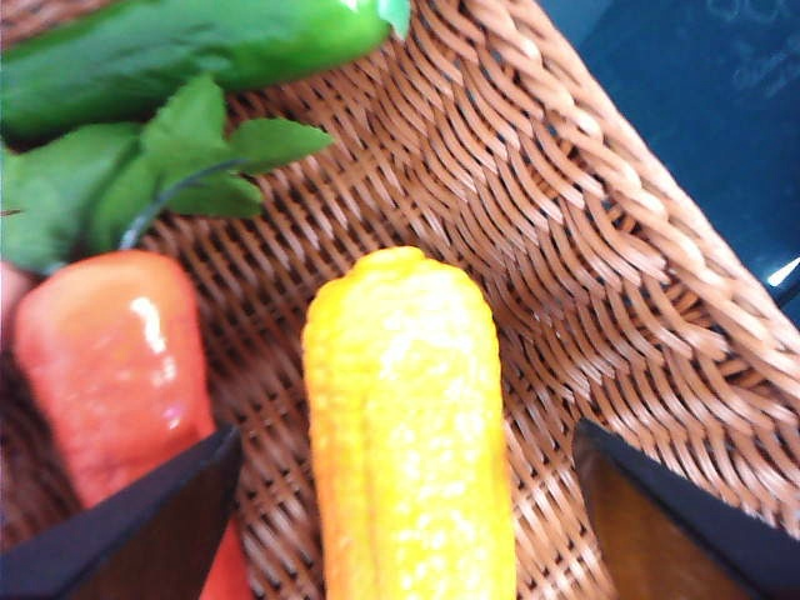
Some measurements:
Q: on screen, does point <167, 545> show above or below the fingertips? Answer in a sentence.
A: In the photo, point <167, 545> is below the fingertips.
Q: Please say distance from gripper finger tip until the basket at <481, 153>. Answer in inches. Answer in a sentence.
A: The distance from the fingertips to the basket is 3.1 in.
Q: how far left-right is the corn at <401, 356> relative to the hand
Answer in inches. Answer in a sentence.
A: With respect to the gripper tips, the lateral displacement of the corn is 0.1 in to the left.
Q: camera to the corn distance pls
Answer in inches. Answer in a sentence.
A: The corn is at a depth of 4.8 in.
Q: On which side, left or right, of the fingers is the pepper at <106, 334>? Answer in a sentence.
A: Relative to the gripper, the pepper at <106, 334> is on the left.
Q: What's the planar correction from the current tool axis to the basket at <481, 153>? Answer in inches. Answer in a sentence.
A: The in-plane displacement from the gripper axis to the basket at <481, 153> amounts to 0.7 in to the right and 2.1 in up.
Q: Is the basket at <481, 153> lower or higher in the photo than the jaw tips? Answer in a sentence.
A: The basket at <481, 153> is higher in the photo.
